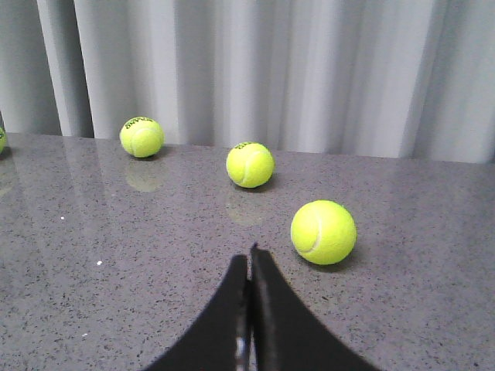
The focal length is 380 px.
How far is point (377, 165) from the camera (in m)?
0.65
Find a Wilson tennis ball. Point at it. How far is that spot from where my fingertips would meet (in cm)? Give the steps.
Where the fingertips would meet: at (254, 280), depth ≈ 11.7 cm
Wilson tennis ball: at (141, 134), depth ≈ 60.3 cm
Forward = object depth - fingertip depth = 60.3 - 11.7 = 48.6 cm
Right of the fingertips ≈ -16.6 cm
Down from the fingertips ≈ -9.8 cm
Total distance = √(forward² + right² + down²) = √(48.6² + (-16.6)² + (-9.8)²) = 52.3 cm
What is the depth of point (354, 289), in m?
0.37
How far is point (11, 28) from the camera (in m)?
0.66
